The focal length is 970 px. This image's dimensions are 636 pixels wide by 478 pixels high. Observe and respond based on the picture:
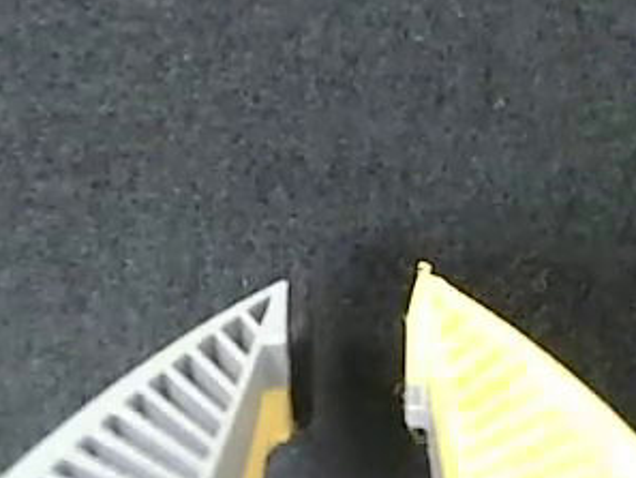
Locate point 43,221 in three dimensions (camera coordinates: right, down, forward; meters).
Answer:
(-0.044, -0.003, 0.158)

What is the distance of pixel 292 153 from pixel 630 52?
0.176 ft

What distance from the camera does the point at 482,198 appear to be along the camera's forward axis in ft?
0.484

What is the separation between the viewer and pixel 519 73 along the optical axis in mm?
146

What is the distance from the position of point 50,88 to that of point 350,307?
0.060m

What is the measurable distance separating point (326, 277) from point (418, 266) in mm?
14

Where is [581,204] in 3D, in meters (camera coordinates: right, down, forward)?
(0.040, -0.005, 0.145)

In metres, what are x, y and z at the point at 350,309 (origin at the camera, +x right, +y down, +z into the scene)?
(0.005, 0.011, 0.152)

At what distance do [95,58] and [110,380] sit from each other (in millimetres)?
51

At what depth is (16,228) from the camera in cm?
15.9

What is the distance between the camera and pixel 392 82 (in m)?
0.149

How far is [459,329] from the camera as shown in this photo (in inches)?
4.65

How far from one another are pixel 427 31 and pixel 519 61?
0.015 metres

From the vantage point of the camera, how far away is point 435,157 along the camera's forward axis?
0.487 feet

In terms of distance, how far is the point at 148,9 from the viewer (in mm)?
154

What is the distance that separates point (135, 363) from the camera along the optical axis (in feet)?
0.516

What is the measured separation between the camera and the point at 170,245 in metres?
0.155

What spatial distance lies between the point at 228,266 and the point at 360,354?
0.025m
